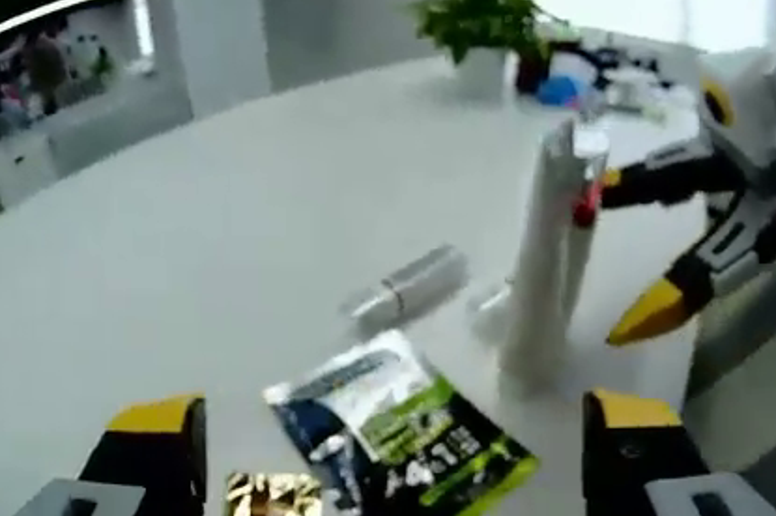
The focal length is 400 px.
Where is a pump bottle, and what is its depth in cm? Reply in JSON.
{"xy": [582, 210], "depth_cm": 21.3}
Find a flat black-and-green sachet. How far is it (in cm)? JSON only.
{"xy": [401, 447], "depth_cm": 22.5}
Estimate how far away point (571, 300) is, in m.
0.25
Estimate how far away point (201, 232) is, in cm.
47.6
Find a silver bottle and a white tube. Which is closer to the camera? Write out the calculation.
Silver bottle: pixel (404, 286), depth ≈ 32.4 cm
White tube: pixel (546, 260), depth ≈ 18.3 cm
Compare the depths: 18.3 < 32.4
Answer: white tube
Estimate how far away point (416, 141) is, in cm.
69.6
